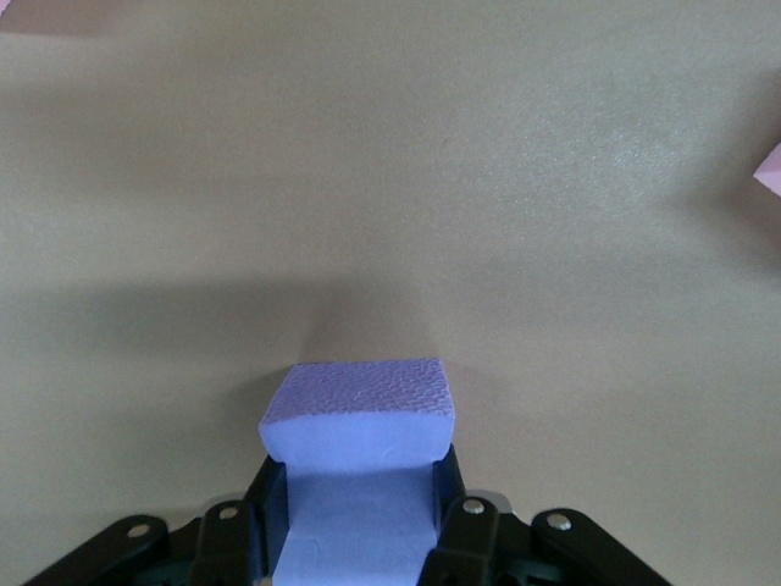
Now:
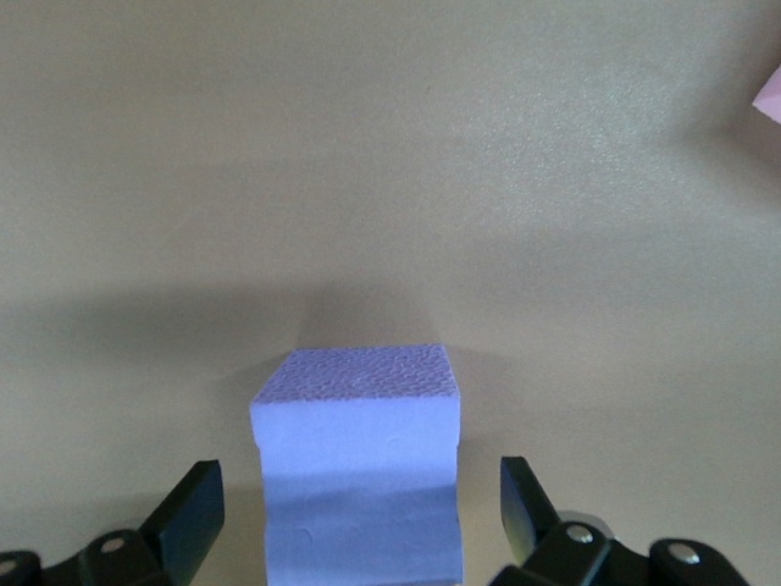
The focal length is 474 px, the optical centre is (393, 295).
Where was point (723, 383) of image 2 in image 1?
[711, 439]
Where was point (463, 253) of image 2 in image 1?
[468, 299]
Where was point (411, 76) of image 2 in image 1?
[429, 129]
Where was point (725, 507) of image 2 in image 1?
[708, 559]
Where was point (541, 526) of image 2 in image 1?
on the gripper
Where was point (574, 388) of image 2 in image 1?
[567, 434]
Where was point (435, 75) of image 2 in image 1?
[452, 129]
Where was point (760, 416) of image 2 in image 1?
[746, 474]
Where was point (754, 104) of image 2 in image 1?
[756, 176]
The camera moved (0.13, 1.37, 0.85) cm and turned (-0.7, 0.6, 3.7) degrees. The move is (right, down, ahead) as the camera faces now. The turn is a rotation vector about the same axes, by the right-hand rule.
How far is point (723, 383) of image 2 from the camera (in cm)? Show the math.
Match in image 1: (711, 439)
Lens distortion: small
Corrected for the turn = (711, 439) rotated by (0.7, -0.6, -3.7) degrees = (711, 411)
Disparity in y = 411 - 383 = 28 px
Pixels from centre = 411 - 295 = 116 px
Depth = (focal length * move down - pixels from centre * move ahead) / disparity = (474 * 1.37 - 116 * 0.85) / 28 = (649.38 - 98.6) / 28 = 550.78 / 28 = 19.7 cm
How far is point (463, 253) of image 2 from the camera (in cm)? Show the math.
Match in image 1: (468, 299)
Lens distortion: small
Corrected for the turn = (468, 299) rotated by (0.7, -0.6, -3.7) degrees = (463, 289)
Disparity in y = 289 - 253 = 36 px
Pixels from centre = 289 - 295 = -6 px
Depth = (focal length * move down - pixels from centre * move ahead) / disparity = (474 * 1.37 - (-6) * 0.85) / 36 = (649.38 - (-5.1)) / 36 = 654.48 / 36 = 18.2 cm
